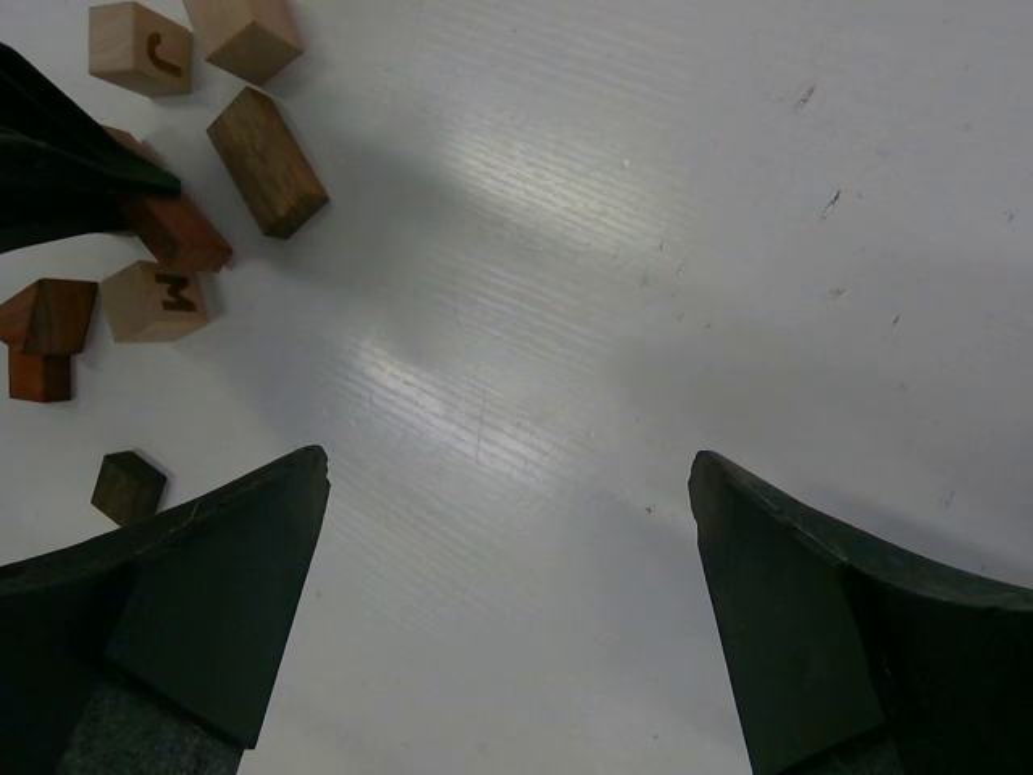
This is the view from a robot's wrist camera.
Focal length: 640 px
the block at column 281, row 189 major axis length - 0.060 m
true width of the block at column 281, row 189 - 0.033 m
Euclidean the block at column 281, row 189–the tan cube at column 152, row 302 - 0.079 m
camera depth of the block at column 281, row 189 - 0.266 m
